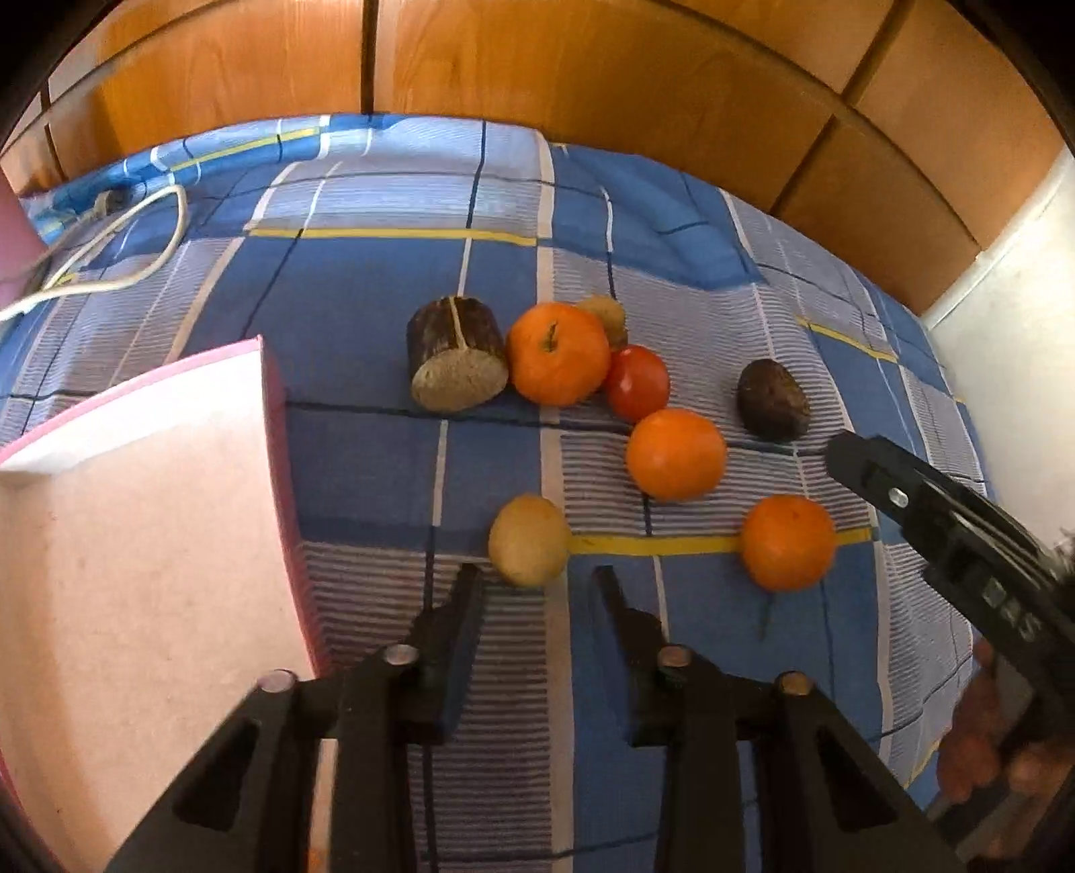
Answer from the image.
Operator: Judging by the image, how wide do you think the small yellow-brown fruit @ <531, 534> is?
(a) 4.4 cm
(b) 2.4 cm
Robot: b
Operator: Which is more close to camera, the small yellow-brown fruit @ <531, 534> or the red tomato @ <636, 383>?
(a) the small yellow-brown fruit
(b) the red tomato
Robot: a
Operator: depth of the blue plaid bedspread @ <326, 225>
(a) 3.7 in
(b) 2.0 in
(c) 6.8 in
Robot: c
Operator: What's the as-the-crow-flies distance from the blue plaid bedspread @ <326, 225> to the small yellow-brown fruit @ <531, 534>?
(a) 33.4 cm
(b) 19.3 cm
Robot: b
